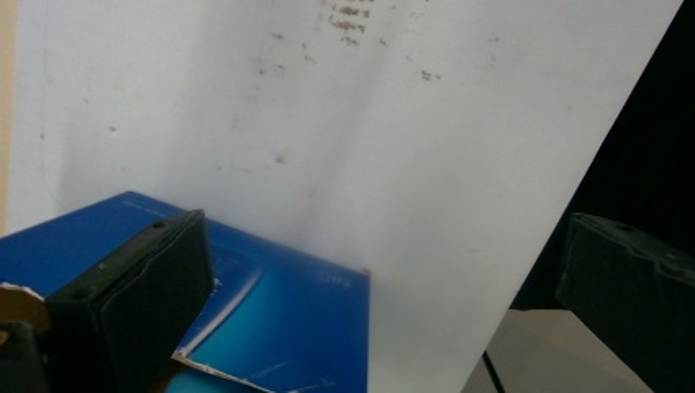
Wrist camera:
Measured point to point, the box at pixel (271,302) and the spot at (589,189) are 31.5 centimetres apart.
In this image, the depth of the spot at (492,72) is roughly 29.0 centimetres.
The box at pixel (271,302) sits 25.6 centimetres from the camera.
Measured point to point, the spot at (492,72) and the spot at (135,113) are 31.1 centimetres apart.
The z-distance from the camera to the spot at (433,269) is 34.3 centimetres.
In this image, the depth of the spot at (423,359) is roughly 37.4 centimetres.
